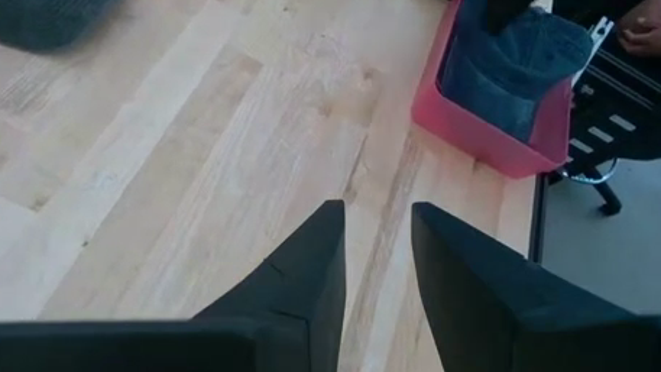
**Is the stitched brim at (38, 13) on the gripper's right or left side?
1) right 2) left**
2

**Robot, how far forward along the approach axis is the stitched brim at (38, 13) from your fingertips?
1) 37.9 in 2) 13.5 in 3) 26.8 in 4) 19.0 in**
2

